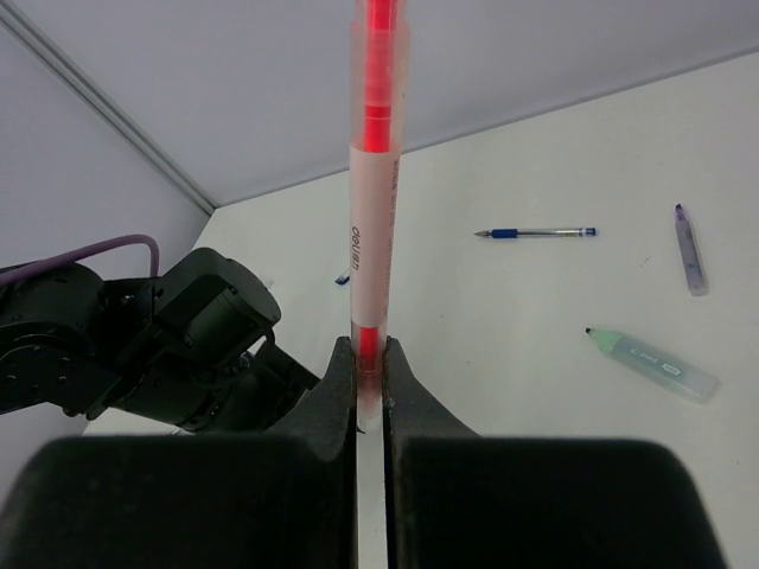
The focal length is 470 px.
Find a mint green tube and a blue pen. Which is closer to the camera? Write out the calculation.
Mint green tube: pixel (662, 368), depth ~ 35.9 cm
Blue pen: pixel (567, 231), depth ~ 49.4 cm
Compare the depths: 35.9 < 49.4
Closer: mint green tube
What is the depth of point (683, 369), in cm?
35.2
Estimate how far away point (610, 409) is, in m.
0.371
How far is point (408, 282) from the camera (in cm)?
57.6
